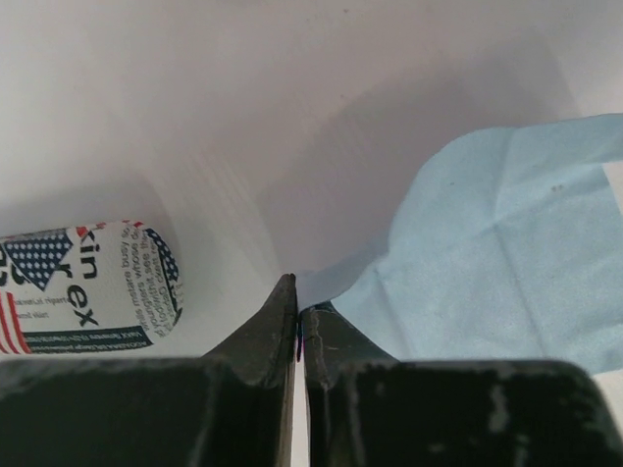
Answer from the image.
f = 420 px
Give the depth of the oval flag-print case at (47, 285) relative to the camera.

The oval flag-print case at (47, 285) sits about 18.3 centimetres away.

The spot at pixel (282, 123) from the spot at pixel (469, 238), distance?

Roughly 9.1 centimetres in a straight line.

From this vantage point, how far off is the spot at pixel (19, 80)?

It's 21.8 centimetres away.

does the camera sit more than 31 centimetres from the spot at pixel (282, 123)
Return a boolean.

false

